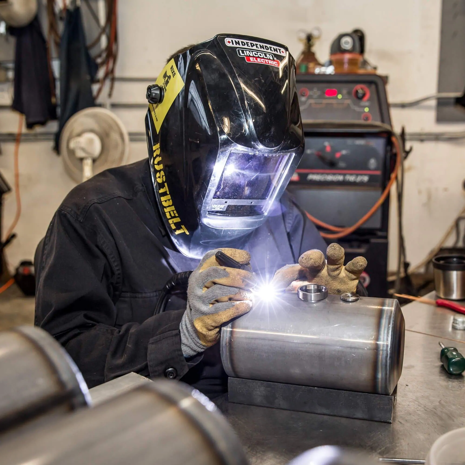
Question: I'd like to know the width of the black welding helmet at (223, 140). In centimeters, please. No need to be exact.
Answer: 25 cm

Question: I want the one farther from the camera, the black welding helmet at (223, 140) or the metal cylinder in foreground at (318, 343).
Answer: The black welding helmet

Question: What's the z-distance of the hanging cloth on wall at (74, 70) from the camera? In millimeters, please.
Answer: 2749 mm

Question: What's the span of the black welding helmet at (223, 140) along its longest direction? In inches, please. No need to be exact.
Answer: 14 in

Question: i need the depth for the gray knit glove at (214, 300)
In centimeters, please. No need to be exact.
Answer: 104 cm

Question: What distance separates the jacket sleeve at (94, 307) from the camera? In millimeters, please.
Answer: 1181 mm

